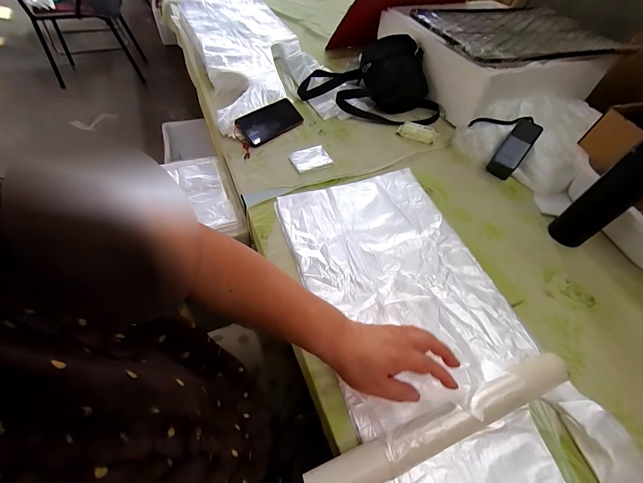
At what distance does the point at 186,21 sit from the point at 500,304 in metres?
1.34

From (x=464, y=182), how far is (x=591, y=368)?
39.7cm

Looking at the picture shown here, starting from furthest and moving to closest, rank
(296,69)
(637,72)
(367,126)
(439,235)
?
(637,72)
(296,69)
(367,126)
(439,235)

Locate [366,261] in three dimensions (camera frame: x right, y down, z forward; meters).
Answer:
(0.078, 0.035, 0.516)

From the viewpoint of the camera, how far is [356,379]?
0.34 m

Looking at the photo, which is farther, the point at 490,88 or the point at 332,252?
the point at 490,88

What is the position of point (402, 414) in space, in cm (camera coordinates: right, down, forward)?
(10.0, 21.2, 36.3)

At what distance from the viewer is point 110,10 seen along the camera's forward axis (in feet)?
5.85

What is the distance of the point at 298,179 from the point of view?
64.1cm

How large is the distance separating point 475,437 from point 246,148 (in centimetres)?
68.2

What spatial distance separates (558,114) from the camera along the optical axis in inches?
28.67

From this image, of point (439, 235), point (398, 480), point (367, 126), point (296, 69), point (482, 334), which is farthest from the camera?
point (296, 69)

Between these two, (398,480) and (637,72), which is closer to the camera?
(398,480)

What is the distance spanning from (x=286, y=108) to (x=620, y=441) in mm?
841

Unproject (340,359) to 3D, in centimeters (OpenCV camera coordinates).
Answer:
(2.1, 13.4, 33.8)

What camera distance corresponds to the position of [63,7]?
1.60 m

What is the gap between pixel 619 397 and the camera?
408 mm

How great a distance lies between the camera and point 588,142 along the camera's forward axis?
0.59 m

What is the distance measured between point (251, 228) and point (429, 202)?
365 mm

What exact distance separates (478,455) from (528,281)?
0.30m

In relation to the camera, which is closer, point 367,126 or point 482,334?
point 482,334

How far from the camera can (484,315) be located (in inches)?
18.48

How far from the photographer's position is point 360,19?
3.137 ft
